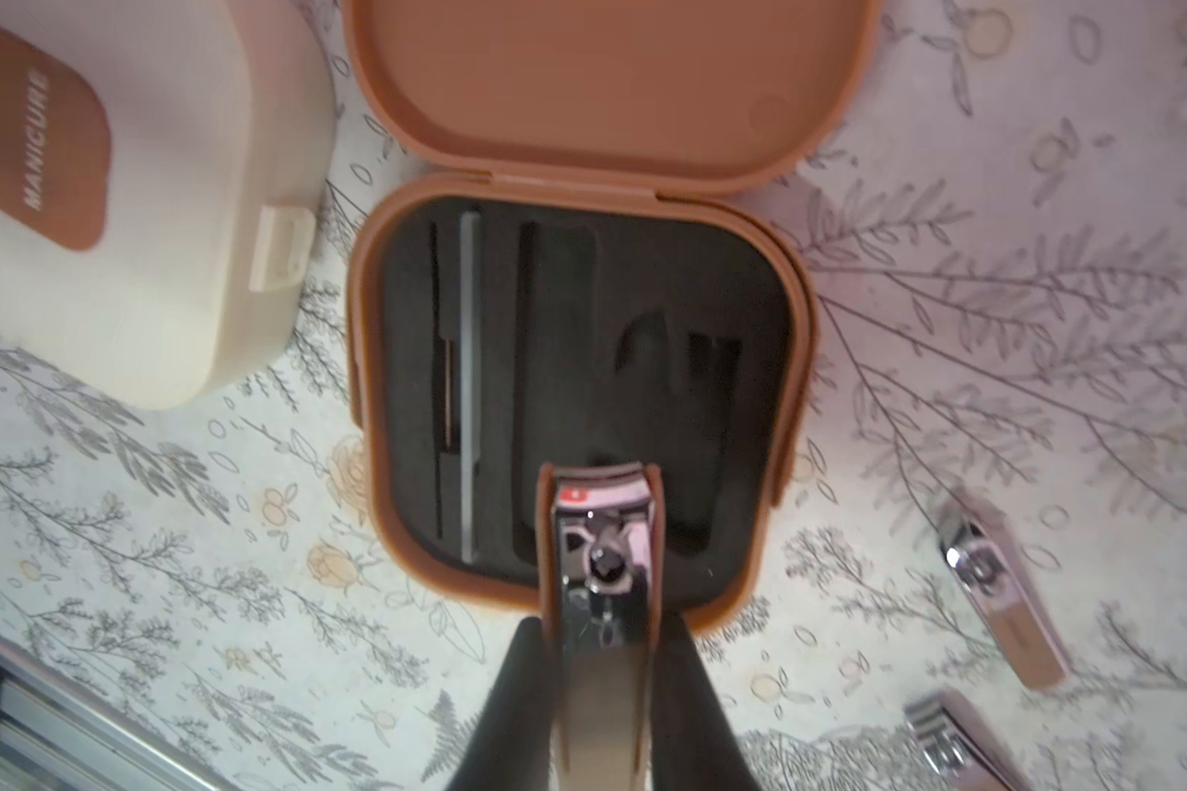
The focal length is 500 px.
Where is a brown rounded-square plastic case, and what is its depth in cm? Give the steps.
Location: (614, 78)
Opposite edges: (348, 284), (810, 284)
Size in pixels = 810 - 348 = 462 px
Physical size ≈ 10.7 cm
Depth = focal length × physical size / size in pixels = 500 × 10.7 / 462 = 11.6 cm
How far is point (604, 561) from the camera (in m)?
0.08
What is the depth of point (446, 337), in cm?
12.7
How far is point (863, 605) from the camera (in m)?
0.14
